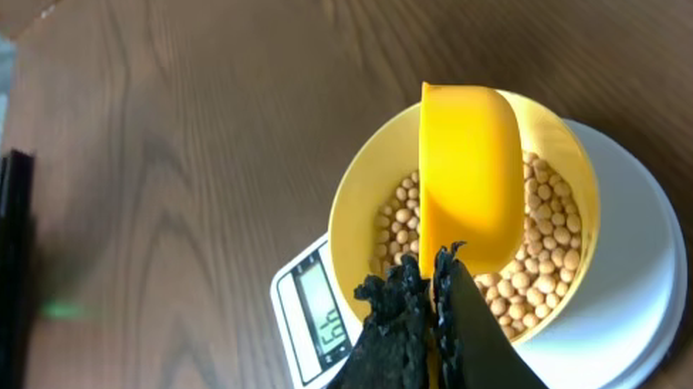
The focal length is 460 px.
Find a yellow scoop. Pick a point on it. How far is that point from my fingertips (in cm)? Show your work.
Where the fingertips would meet: at (413, 307), depth ≈ 9.5 cm
Yellow scoop: at (470, 155), depth ≈ 13.0 cm
Forward = object depth − fingertip depth = 13.0 − 9.5 = 3.5 cm
Right of the fingertips ≈ 1.6 cm
Down from the fingertips ≈ -3.0 cm
Total distance = √(forward² + right² + down²) = √(3.5² + 1.6² + (-3.0)²) = 4.9 cm
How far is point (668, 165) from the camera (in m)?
0.25
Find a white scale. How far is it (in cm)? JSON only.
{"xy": [597, 352], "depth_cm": 18.6}
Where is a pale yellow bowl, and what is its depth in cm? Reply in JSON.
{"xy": [385, 161], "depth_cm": 23.1}
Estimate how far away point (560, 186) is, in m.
0.21
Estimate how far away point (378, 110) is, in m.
0.35
